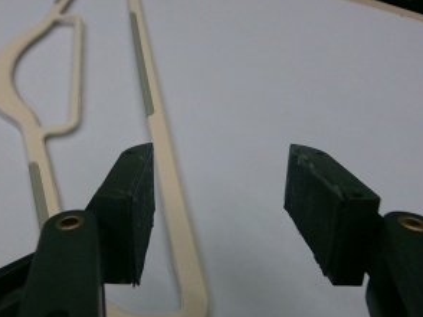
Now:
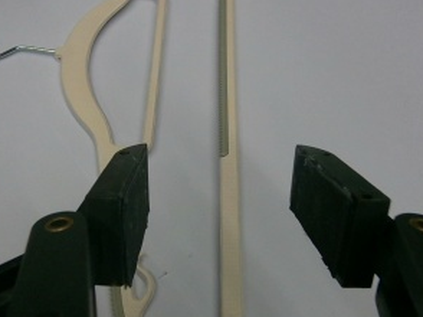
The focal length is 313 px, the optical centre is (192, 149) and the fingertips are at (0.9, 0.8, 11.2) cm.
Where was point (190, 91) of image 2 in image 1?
[112, 78]
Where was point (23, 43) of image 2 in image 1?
out of view
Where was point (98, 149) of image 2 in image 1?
[25, 133]
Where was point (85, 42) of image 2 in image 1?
[8, 61]
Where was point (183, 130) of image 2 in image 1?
[109, 106]
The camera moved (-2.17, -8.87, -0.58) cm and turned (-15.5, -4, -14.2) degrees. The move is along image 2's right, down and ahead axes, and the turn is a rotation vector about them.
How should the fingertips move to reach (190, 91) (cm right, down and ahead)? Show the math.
In image 1: (112, 78)
Lens distortion: small
Corrected for the turn = (112, 78) rotated by (15.5, 4, 14.2) degrees = (160, -34)
Disparity in y = -34 - 91 = -125 px
Pixels from centre = -34 - 149 = -183 px
Depth = (focal length * move down - pixels from centre * move ahead) / disparity = (313 * (-8.87) - (-183) * (-0.58)) / (-125) = (-2776.31 - 106.14) / (-125) = -2882.45 / (-125) = 23.1 cm
Right of the camera = (x - centre x) * depth / focal length = (190 - 192) * 23.1 / 313 = -0.1 cm
Down from the camera = (y - centre y) * depth / focal length = (91 - 149) * 23.1 / 313 = -4.3 cm
Offset = (right, down, depth) - fingertips = (-0.1, -4.3, 23.1) - (0.9, 0.8, 11.2) = (-1.0, -5.1, 11.9) cm
Would the fingertips close on that exact spot? no
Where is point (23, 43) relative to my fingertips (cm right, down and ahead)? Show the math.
In image 1: out of view, so can't triangulate
Depth ≈ 22.9 cm
Right of the camera = (x - centre x) * depth / focal length = (23 - 192) * 22.9 / 313 = -12.4 cm
Down from the camera = (y - centre y) * depth / focal length = (43 - 149) * 22.9 / 313 = -7.8 cm
Offset = (right, down, depth) - fingertips = (-12.4, -7.8, 22.9) - (0.9, 0.8, 11.2) = (-13.3, -8.6, 11.7) cm
Would the fingertips close on that exact spot? no
